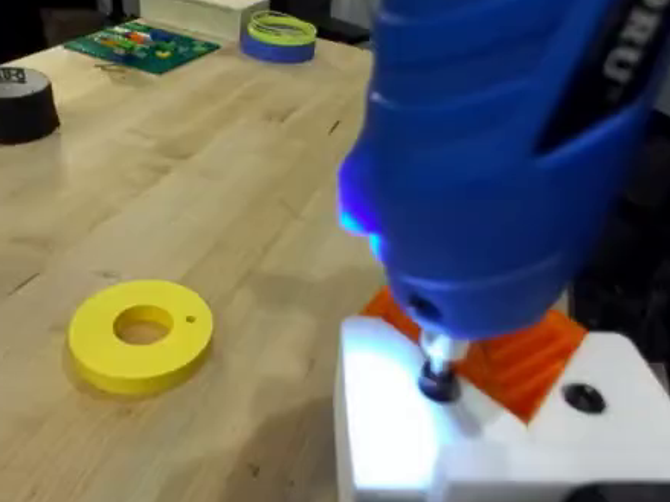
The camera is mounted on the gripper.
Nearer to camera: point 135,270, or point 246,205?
point 135,270
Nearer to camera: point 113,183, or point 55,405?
point 55,405
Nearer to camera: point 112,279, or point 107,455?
point 107,455
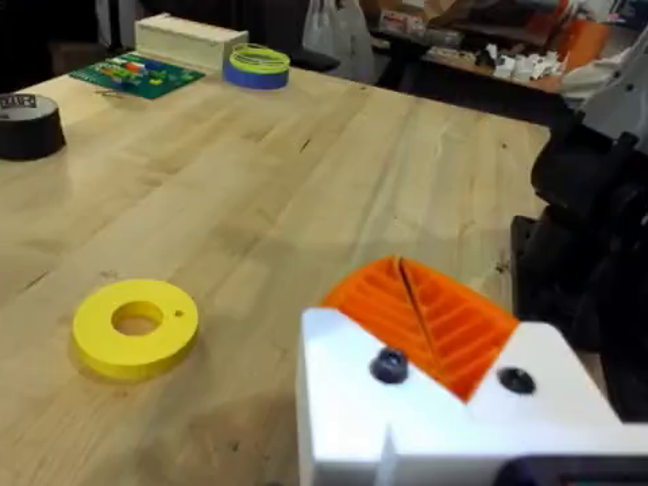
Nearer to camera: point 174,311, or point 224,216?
point 174,311
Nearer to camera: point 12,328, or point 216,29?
point 12,328
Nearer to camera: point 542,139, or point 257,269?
point 257,269
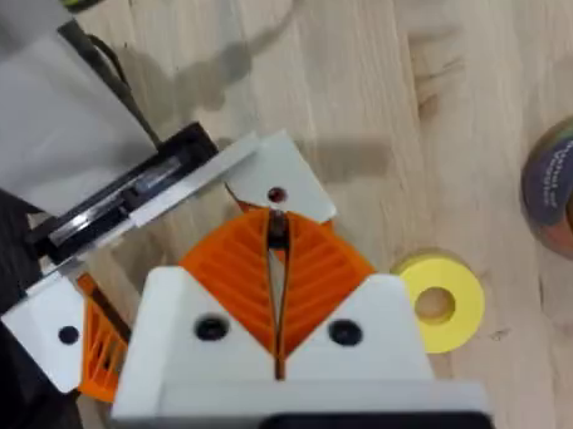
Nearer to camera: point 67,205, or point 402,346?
point 402,346
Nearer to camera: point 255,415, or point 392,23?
point 255,415
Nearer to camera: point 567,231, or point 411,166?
point 567,231
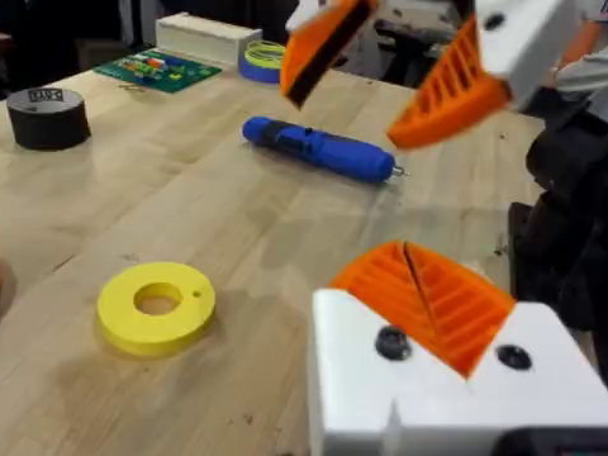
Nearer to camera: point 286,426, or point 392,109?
point 286,426
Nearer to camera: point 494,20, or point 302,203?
point 494,20
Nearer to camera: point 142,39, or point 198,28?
point 198,28
